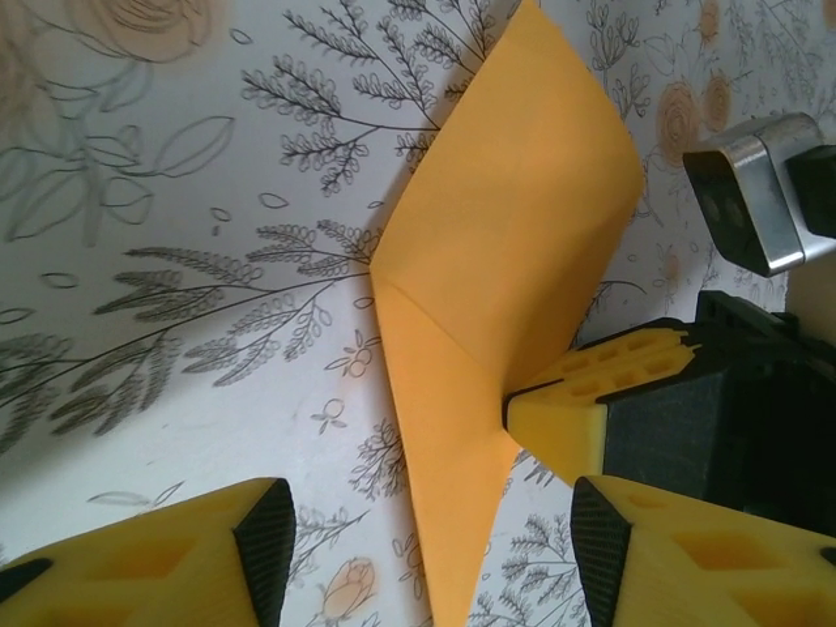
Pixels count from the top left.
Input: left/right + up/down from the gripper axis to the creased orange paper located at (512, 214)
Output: The gripper should go 2.8 centimetres right and 2.8 centimetres up.
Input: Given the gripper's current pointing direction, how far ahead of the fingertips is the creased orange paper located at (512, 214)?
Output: About 9.7 centimetres.
